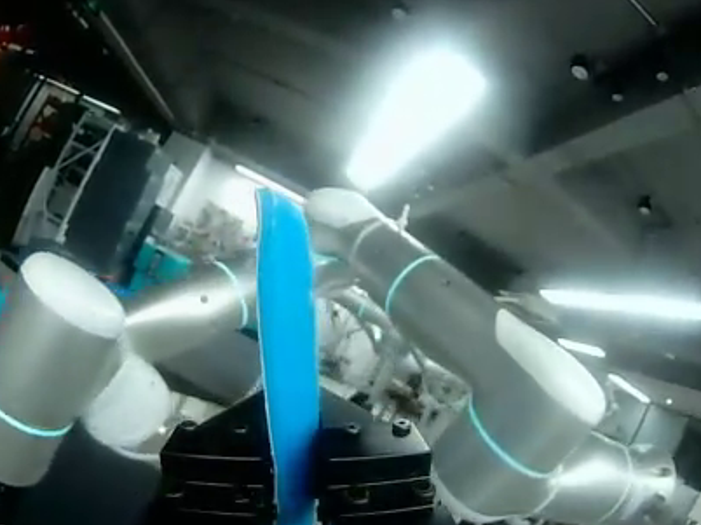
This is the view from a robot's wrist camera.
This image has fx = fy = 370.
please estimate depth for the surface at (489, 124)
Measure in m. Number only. 2.97
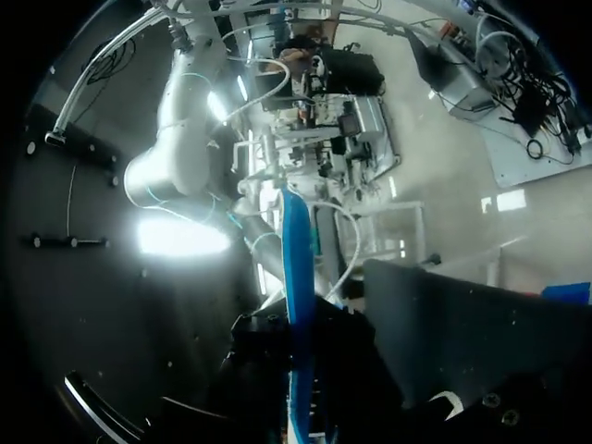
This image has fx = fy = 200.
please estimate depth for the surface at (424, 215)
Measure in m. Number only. 1.27
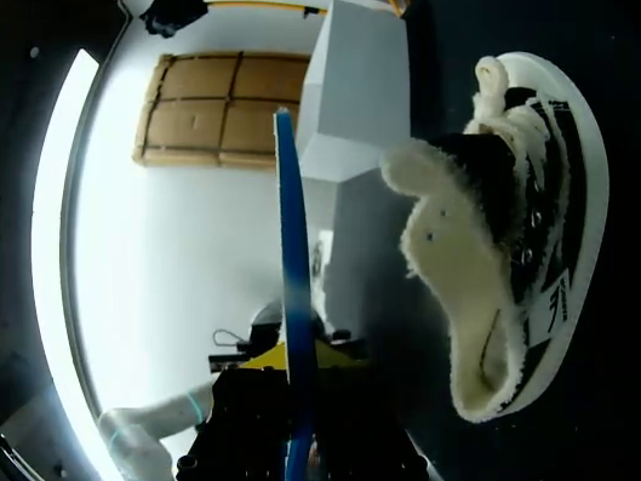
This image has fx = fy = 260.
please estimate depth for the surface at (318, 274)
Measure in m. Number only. 1.45
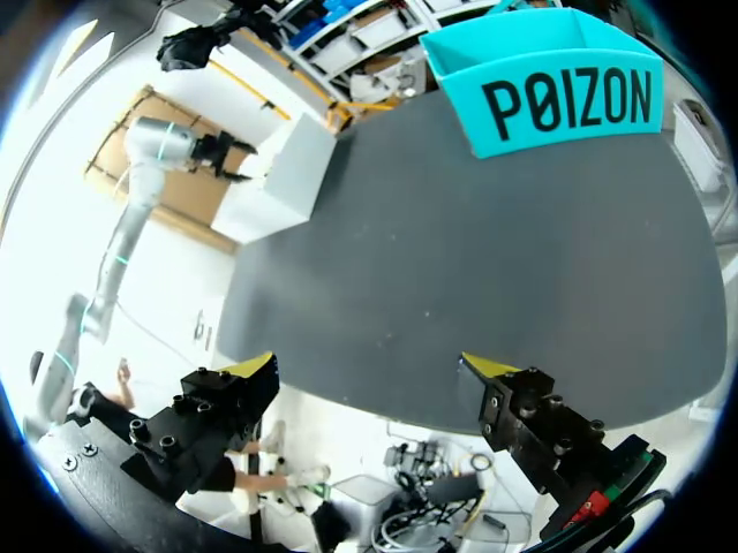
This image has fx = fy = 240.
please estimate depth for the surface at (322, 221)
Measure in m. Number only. 0.52
